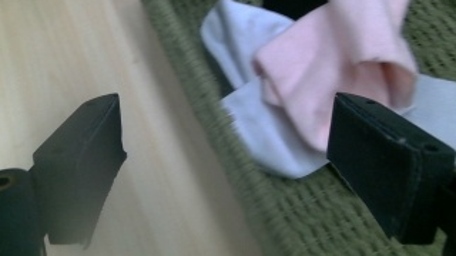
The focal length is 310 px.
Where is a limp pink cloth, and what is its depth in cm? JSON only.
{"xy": [341, 51], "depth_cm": 21.3}
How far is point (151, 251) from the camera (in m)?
0.24
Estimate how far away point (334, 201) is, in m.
0.23
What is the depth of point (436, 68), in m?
0.26
